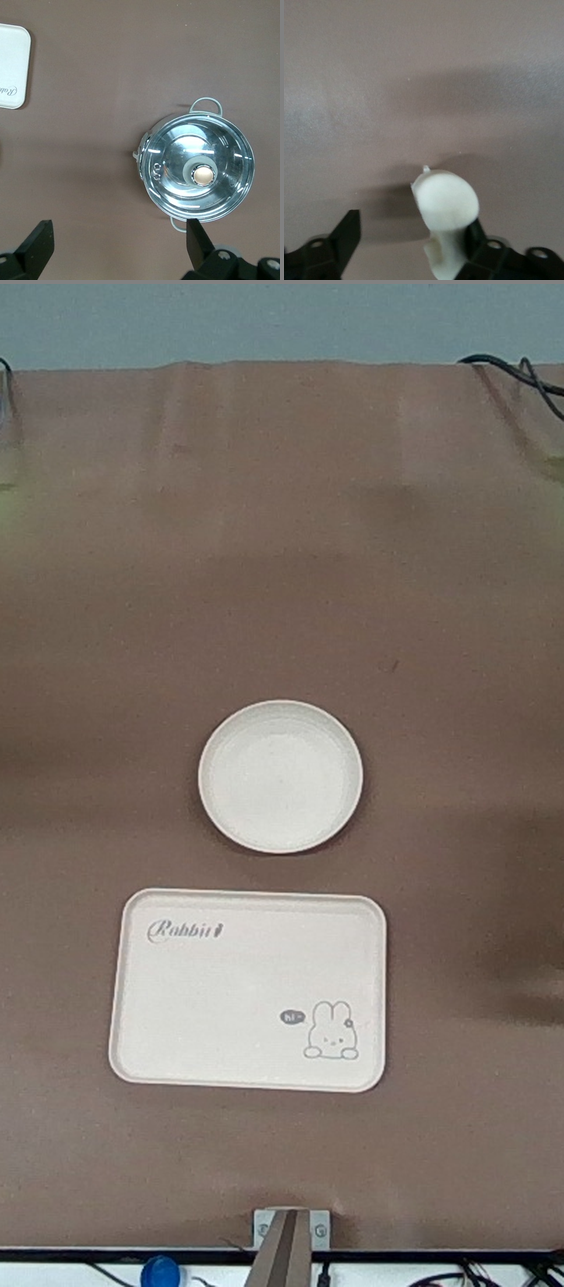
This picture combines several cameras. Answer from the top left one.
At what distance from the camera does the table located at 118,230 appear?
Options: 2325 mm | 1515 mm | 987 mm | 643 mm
643 mm
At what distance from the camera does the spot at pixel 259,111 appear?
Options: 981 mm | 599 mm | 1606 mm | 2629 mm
599 mm
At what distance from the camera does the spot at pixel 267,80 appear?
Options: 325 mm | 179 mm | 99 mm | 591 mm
591 mm
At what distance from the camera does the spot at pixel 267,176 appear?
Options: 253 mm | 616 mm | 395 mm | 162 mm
616 mm
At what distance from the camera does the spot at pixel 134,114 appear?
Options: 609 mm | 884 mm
609 mm
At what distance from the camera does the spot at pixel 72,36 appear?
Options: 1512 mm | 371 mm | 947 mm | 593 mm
593 mm
